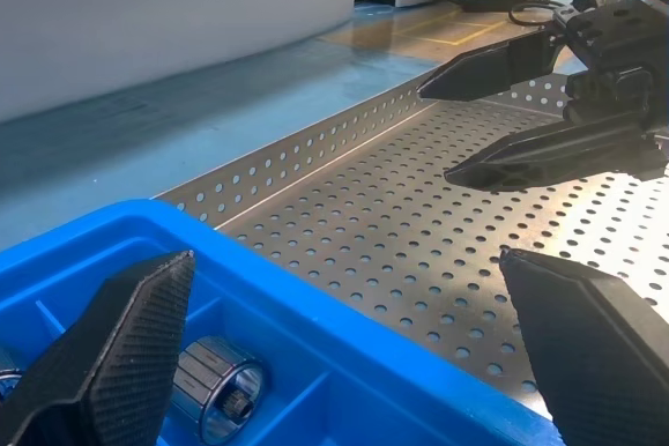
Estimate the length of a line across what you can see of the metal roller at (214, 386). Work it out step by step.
Actual span: about 3.1 cm
Endpoints: (191, 427), (237, 348)
Span in the image = sqrt((237 - 191)^2 + (427 - 348)^2) = 91 px
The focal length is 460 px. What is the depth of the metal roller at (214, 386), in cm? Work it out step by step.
Distance = focal length * actual span / span in the image = 460 * 3.1 / 91 = 15.7 cm
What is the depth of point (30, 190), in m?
0.351
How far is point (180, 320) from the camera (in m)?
0.096
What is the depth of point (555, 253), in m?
0.264
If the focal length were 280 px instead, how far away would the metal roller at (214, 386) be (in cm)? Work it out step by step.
Distance = focal length * actual span / span in the image = 280 * 3.1 / 91 = 9.5 cm
